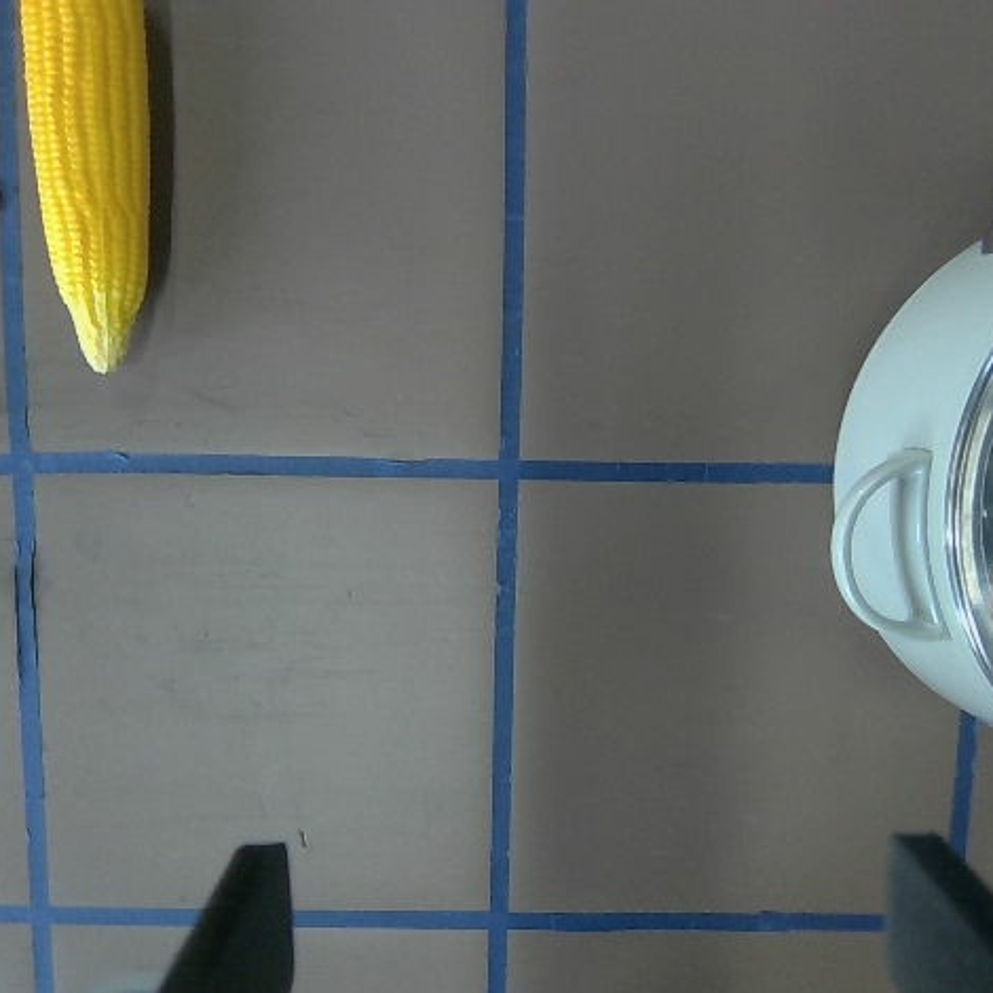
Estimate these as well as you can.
Q1. Hey, if I want the gripper to keep clear of the corn located at 83,43, should it head down or up in the picture?
A: up
B: down
A1. B

Q2. If only the corn located at 83,43 can move, must it move right to line up with the gripper?
A: No
B: Yes
A2. B

